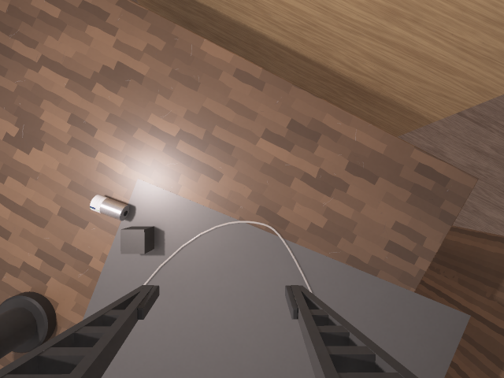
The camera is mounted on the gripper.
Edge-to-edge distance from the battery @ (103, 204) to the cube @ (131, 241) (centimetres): 1.4
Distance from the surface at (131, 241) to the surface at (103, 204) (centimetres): 7.2
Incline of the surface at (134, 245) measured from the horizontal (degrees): 0
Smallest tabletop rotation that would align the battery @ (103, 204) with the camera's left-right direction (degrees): 20
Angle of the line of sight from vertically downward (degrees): 3
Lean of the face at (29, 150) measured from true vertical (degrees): 90
